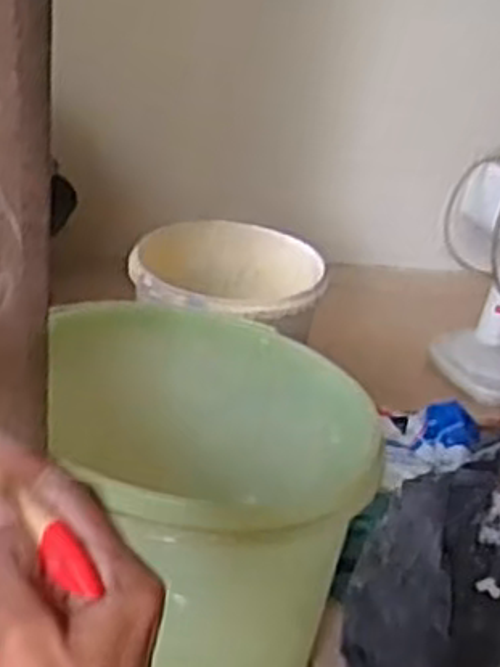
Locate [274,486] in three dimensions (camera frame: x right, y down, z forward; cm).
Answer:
(2.0, 12.9, 90.4)

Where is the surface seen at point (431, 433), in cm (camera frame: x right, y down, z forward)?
(20.2, 11.4, 123.4)

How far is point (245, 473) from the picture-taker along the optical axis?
915mm

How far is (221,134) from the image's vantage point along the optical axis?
64.16 inches

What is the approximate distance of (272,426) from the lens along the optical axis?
90.6 centimetres

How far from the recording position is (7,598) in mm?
374

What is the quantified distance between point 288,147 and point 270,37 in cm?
15.7

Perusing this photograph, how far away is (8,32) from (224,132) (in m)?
1.106

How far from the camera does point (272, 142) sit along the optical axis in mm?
1657

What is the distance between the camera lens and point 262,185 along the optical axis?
1.673m

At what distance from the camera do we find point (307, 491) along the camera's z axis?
0.891m

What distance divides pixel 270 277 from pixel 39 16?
28.27 inches

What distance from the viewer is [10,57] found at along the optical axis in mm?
541

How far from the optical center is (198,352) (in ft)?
3.027

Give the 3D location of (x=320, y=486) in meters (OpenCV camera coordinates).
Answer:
(0.058, 0.125, 0.882)
